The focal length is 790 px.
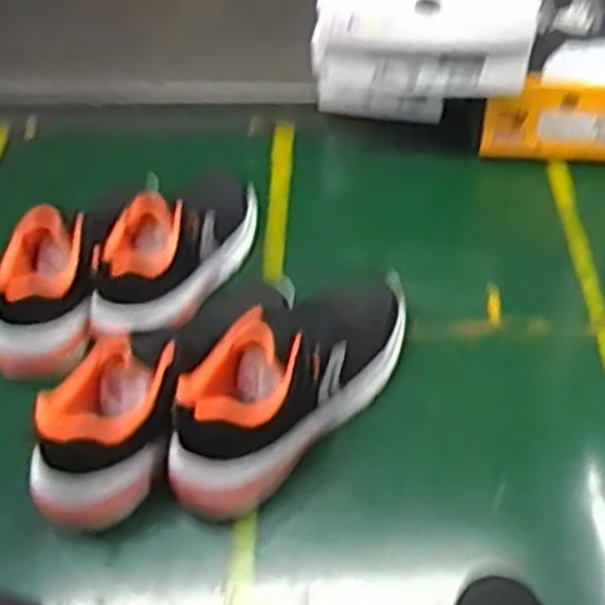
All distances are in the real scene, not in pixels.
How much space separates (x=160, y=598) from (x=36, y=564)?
0.103 m

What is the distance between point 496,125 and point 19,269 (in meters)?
0.539

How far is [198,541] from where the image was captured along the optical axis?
0.718 m

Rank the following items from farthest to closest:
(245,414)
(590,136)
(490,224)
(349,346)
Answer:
(490,224), (590,136), (349,346), (245,414)

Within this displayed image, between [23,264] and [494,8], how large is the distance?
1.722 feet

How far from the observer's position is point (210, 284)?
2.764 feet

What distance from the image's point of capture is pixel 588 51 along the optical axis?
2.886 ft

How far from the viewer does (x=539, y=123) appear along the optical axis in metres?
0.909

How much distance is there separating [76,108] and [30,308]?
436 millimetres

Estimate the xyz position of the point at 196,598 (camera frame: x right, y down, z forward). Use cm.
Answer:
(-8.6, 25.4, 71.9)

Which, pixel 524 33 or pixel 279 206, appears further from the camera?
pixel 279 206

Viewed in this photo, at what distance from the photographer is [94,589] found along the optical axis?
70.6cm

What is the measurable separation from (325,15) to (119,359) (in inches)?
15.97

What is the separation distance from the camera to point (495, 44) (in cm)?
80.6

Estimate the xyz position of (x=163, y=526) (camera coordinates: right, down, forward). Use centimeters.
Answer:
(-11.4, 19.0, 71.5)

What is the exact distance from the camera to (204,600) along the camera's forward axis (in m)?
0.719

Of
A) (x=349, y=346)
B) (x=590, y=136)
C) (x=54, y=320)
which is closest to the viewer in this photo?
(x=349, y=346)

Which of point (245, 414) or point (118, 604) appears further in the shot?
point (118, 604)

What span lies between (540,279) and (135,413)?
0.553 meters

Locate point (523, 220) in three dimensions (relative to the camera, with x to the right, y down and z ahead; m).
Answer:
(0.289, -0.108, 0.997)

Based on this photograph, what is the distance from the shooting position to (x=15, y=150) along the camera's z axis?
104.2cm

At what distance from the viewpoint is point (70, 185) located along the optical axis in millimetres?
994

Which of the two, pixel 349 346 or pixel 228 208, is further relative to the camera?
pixel 228 208
